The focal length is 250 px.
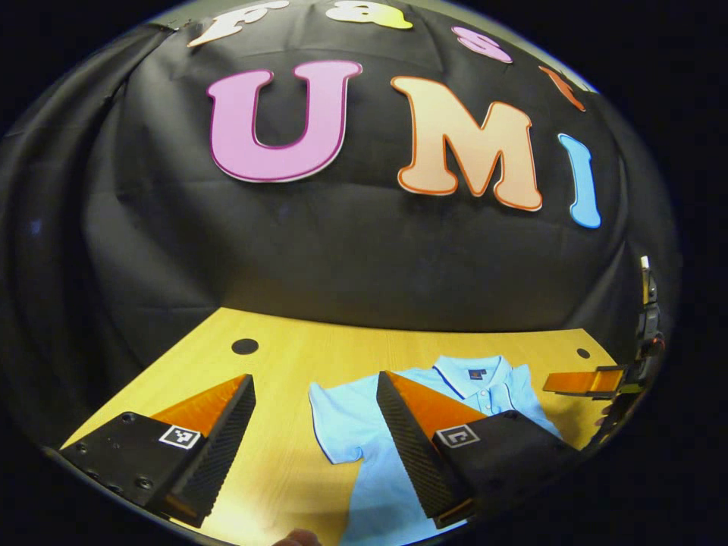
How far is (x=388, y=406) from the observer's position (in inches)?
4.63

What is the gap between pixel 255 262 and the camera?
437 mm

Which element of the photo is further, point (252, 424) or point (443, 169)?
point (443, 169)

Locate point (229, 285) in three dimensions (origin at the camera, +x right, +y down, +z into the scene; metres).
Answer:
(-0.285, 0.030, 0.458)

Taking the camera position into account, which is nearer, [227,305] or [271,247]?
[271,247]

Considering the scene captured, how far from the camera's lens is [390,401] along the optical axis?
0.384 feet

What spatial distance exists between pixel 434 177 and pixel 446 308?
0.973ft

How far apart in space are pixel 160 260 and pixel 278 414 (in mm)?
454

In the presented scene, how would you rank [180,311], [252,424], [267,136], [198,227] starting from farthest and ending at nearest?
[180,311] > [198,227] > [267,136] > [252,424]

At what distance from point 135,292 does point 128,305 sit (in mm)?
65

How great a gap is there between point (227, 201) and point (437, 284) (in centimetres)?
44.6

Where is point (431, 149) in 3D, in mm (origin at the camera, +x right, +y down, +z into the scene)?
(131, -247, 371)

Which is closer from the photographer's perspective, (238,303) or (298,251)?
(298,251)

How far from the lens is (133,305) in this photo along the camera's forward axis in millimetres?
412

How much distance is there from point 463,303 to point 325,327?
0.300 meters

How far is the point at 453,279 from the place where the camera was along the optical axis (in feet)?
1.536

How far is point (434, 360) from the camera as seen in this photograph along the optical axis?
1.355 ft

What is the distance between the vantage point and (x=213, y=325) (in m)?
0.423

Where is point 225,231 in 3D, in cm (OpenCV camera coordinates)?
(-26.2, -9.3, 40.3)

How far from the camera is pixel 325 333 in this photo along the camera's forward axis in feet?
1.532

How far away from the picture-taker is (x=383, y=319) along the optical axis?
1.666ft

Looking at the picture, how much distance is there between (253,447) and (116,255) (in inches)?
23.62

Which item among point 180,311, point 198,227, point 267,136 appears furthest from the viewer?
point 180,311
